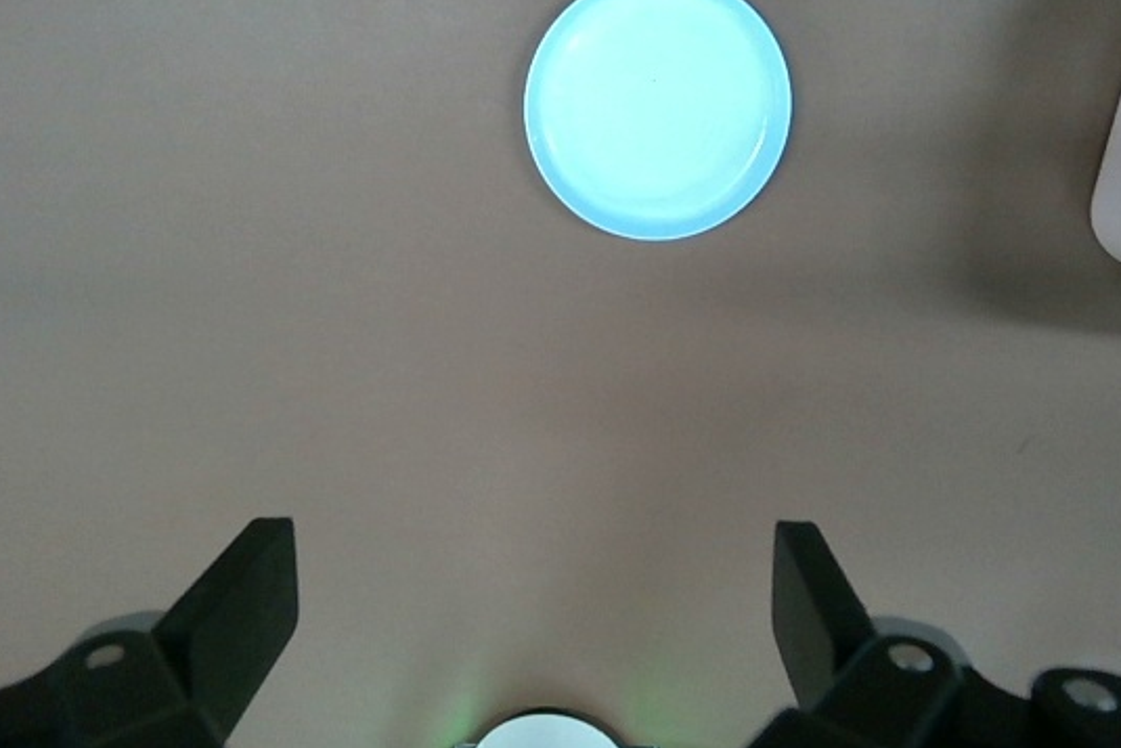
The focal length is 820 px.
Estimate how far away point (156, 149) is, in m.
0.607
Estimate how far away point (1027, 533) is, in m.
0.652
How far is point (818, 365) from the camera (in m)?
0.625
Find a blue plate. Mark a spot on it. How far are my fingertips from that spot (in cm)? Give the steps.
Where the fingertips would meet: pixel (534, 567), depth ≈ 16.4 cm
Blue plate: pixel (658, 95), depth ≈ 57.5 cm
Ahead = object depth - fingertip depth = 57.5 - 16.4 = 41.1 cm
Right of the fingertips ≈ 6.3 cm
Down from the fingertips ≈ -17.9 cm
Distance = √(ahead² + right² + down²) = √(41.1² + 6.3² + (-17.9)²) = 45.3 cm
